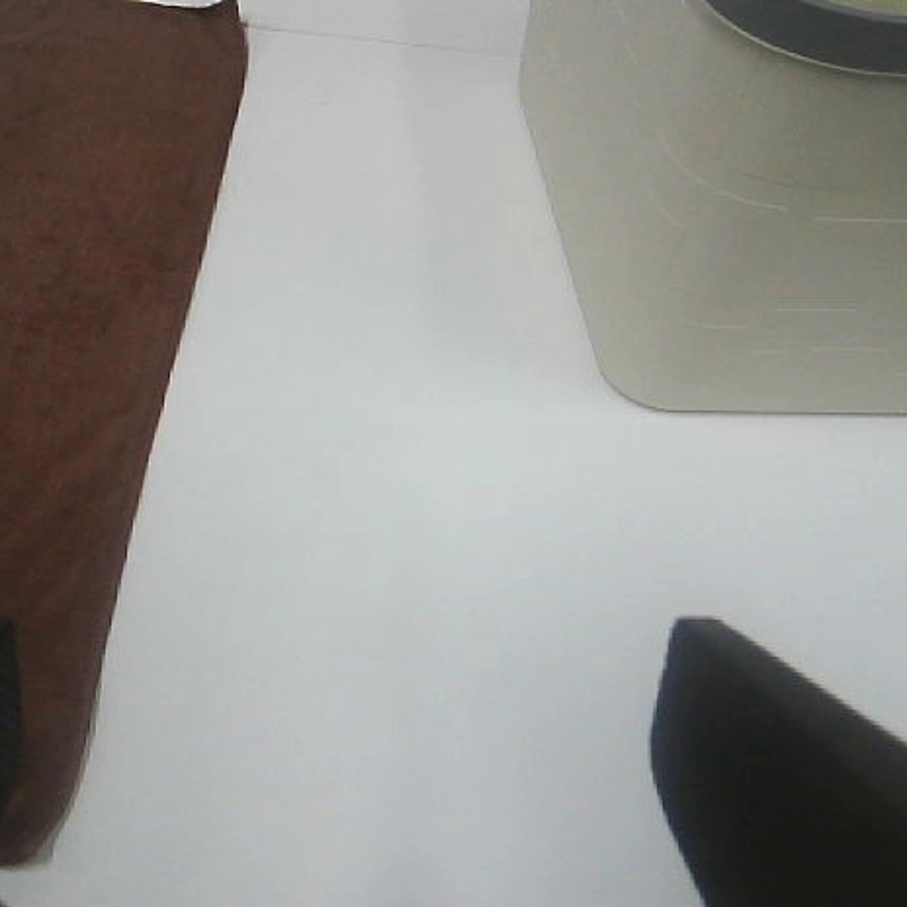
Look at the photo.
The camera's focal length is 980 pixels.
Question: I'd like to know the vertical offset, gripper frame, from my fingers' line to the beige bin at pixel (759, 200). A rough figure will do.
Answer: up 2cm

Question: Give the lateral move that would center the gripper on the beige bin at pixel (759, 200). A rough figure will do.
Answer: right 16cm

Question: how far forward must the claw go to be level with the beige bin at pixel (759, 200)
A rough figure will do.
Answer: roughly 27cm

